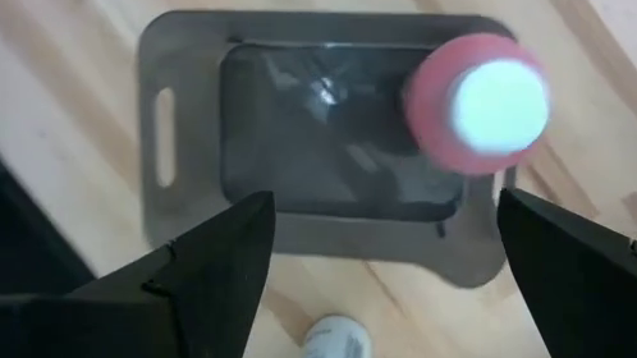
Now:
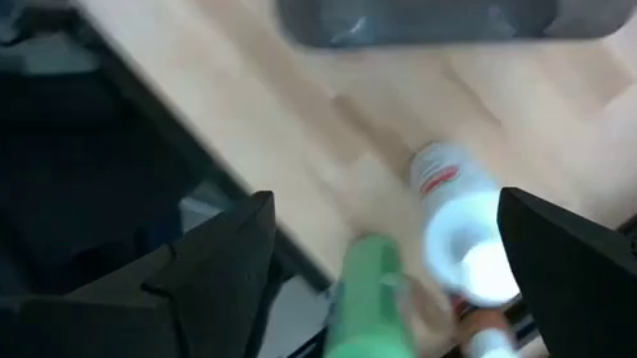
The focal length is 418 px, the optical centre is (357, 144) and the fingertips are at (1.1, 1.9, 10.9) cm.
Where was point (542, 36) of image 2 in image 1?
[442, 228]
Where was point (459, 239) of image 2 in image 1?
out of view
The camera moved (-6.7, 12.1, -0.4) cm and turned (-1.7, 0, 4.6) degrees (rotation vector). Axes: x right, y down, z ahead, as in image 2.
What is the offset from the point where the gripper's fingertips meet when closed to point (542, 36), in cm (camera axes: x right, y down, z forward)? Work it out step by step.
In image 1: (442, 228)
Lens distortion: small
With the camera's turn undone = (442, 228) rotated by (1.7, 0, -4.6) degrees = (447, 208)
Parallax in y = 208 − 36 = 172 px
Pixels from centre = 208 − 144 = 64 px
Depth = (focal length × move down − pixels from centre × move ahead) / parallax = (418 × 12.1 − 64 × (-0.4)) / 172 = (5057.8 − (-25.6)) / 172 = 5083.4 / 172 = 29.6 cm
Right of the camera ≈ 13.3 cm
Down from the camera ≈ -7.7 cm
Offset = (right, down, depth) − fingertips = (13.3, -7.7, 29.6) − (1.1, 1.9, 10.9) = (12.2, -9.6, 18.7) cm
Between the fingers? no
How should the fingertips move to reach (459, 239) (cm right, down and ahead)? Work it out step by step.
In image 1: out of view, so can't triangulate
Depth by eye ≈ 17.5 cm
Right of the camera = (x − centre x) × depth / focal length = (459 − 357) × 17.5 / 418 = 4.3 cm
Down from the camera = (y − centre y) × depth / focal length = (239 − 144) × 17.5 / 418 = 4.0 cm
Offset = (right, down, depth) − fingertips = (4.3, 4.0, 17.5) − (1.1, 1.9, 10.9) = (3.2, 2.1, 6.6) cm
Between the fingers? no
